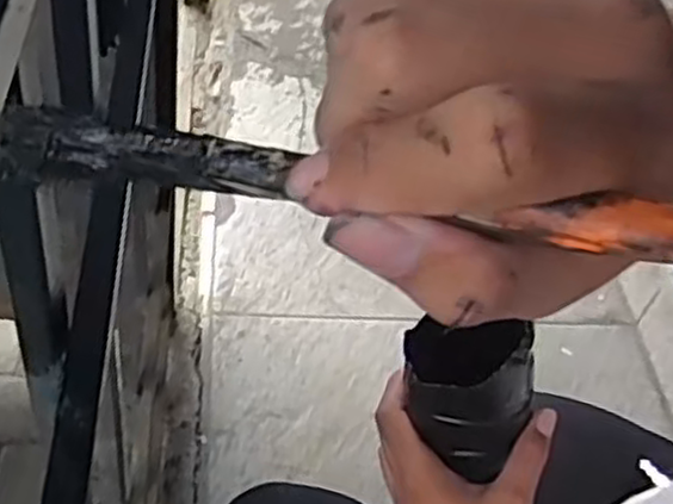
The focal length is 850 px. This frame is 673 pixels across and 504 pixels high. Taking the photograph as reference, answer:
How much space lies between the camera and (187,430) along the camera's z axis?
3.254ft

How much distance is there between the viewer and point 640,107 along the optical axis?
0.526 ft

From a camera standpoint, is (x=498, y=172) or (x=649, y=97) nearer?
(x=498, y=172)

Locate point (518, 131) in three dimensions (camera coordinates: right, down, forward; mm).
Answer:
(29, -19, 136)

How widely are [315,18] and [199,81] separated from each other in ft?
0.82

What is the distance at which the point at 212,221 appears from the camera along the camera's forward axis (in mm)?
1218

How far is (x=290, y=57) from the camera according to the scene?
1.50 m

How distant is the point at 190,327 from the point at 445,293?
0.94 m

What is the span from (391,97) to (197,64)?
1517 millimetres

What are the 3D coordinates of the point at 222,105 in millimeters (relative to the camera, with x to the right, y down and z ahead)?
(-189, -244, 1395)

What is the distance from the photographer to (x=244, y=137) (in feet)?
4.42

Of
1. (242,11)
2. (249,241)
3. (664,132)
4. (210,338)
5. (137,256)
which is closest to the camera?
(664,132)

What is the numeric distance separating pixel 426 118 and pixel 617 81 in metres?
0.04

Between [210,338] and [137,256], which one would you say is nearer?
[137,256]

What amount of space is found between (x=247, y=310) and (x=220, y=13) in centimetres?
70.3

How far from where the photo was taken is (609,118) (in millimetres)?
151

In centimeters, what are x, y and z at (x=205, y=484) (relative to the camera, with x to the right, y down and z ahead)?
(-14.6, 25.9, 94.8)

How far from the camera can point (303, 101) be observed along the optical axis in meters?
1.42

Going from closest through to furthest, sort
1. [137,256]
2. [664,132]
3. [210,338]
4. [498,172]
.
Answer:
[498,172]
[664,132]
[137,256]
[210,338]

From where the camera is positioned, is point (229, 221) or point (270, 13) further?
point (270, 13)

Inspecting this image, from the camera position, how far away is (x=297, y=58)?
149.6 cm

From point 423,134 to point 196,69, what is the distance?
152.6cm

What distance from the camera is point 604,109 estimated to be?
0.497 feet
